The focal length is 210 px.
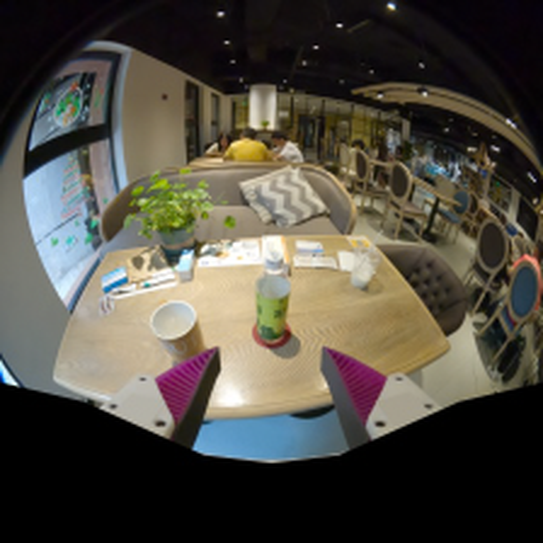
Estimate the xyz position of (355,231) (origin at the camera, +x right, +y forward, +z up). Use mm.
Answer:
(1050, 2536, 496)

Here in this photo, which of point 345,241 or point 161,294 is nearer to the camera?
point 161,294

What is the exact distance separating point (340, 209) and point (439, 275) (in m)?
0.791

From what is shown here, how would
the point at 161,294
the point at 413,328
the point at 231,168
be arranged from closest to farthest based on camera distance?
the point at 413,328 → the point at 161,294 → the point at 231,168

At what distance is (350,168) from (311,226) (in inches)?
113.91

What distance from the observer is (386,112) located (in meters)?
4.375

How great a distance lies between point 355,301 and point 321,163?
5.981 meters

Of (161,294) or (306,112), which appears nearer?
(161,294)

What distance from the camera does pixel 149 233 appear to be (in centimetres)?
60.4

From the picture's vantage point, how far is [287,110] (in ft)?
15.734

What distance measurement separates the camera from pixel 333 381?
11.4cm

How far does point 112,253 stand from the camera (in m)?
0.721

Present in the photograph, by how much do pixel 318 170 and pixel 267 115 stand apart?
154.20 inches

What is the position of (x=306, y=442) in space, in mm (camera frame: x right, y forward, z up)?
(166, 764, -844)

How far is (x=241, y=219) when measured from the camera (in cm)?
142.2

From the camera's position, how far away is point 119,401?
0.062m

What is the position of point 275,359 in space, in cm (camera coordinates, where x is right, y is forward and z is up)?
(0.5, 42.6, -19.2)

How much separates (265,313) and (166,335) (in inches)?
8.10

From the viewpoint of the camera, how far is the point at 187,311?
0.375m

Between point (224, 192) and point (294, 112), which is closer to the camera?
point (224, 192)

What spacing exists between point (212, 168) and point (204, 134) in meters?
3.357

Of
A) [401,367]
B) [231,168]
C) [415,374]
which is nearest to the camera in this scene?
[401,367]

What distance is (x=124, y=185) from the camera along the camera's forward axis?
1.489 m
